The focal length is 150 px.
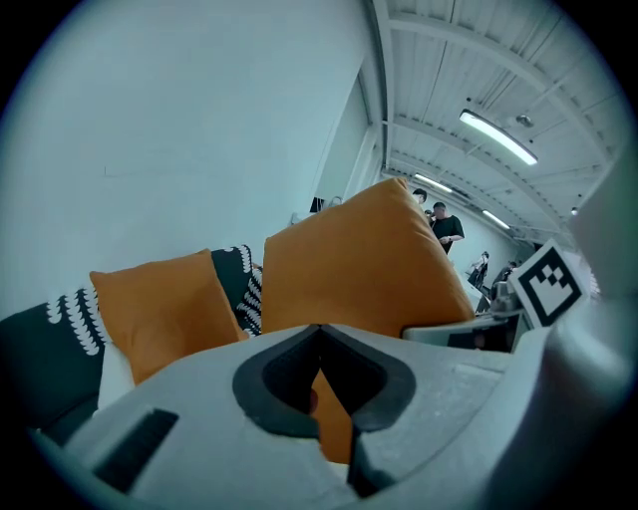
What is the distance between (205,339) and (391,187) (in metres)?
0.508

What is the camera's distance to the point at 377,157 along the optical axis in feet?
10.398

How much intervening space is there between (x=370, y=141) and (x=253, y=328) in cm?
302.4

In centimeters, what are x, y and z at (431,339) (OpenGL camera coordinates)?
(11.5, -9.1, -12.3)

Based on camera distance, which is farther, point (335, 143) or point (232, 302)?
point (335, 143)

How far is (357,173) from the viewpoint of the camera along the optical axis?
2410mm

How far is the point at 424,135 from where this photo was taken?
1886 millimetres

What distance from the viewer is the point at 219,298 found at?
38.4cm

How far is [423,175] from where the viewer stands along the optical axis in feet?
11.599

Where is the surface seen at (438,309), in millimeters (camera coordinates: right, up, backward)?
(138, -67, -145)

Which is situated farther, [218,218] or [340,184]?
[340,184]

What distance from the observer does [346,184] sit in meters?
2.351

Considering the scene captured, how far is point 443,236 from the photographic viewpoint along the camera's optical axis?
1.847 metres

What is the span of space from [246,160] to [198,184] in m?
0.216

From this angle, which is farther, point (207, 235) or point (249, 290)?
point (249, 290)

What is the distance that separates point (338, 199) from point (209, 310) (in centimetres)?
127.0

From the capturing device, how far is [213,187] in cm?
44.1

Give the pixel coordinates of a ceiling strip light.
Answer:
(499, 136)
